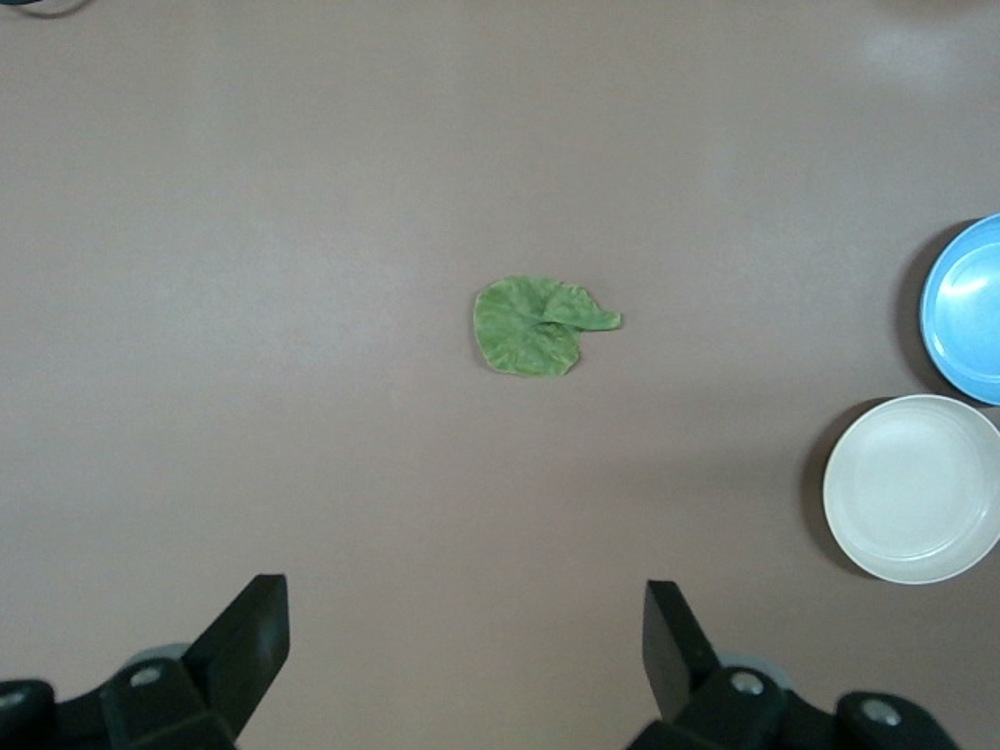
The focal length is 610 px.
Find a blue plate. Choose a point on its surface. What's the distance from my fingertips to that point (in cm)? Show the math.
Where the fingertips would meet: at (466, 610), depth ~ 16.4 cm
Blue plate: at (971, 310), depth ~ 62.3 cm
Forward = object depth - fingertip depth = 62.3 - 16.4 = 45.9 cm
Right of the fingertips ~ 49.5 cm
Down from the fingertips ~ -13.7 cm
Straight-line distance = sqrt(forward**2 + right**2 + down**2) = sqrt(45.9**2 + 49.5**2 + (-13.7)**2) = 68.9 cm
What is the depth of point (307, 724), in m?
0.66
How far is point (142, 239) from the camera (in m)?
0.62
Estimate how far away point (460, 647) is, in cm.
64.9
